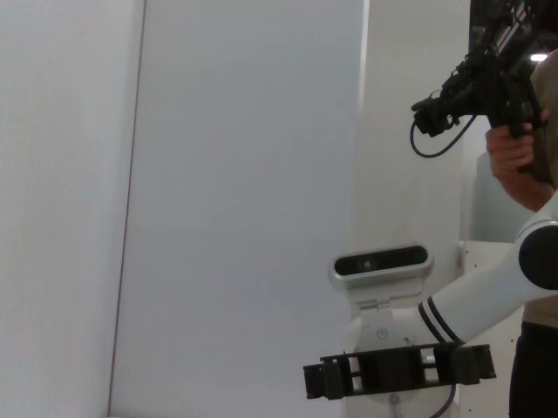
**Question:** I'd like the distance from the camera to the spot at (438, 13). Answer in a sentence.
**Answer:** The z-distance from the camera to the spot at (438, 13) is 183.9cm.

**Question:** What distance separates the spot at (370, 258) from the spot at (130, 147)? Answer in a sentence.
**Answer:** Going straight from the spot at (370, 258) to the spot at (130, 147) covers 55.8cm.

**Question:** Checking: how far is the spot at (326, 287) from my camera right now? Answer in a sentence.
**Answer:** The distance from the camera to the spot at (326, 287) comes out to 82.6cm.

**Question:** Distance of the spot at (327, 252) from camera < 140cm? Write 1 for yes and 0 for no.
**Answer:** 1

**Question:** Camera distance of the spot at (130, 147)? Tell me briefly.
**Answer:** The spot at (130, 147) lies at roughly 89.0cm from the camera.

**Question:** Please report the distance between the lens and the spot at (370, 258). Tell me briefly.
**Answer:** The spot at (370, 258) appears at a camera distance of 45.9cm.

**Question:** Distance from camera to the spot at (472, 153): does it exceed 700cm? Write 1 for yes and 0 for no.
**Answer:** 0

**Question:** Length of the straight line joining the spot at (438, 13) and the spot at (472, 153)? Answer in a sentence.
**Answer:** The Euclidean distance from the spot at (438, 13) to the spot at (472, 153) measures 172.6cm.

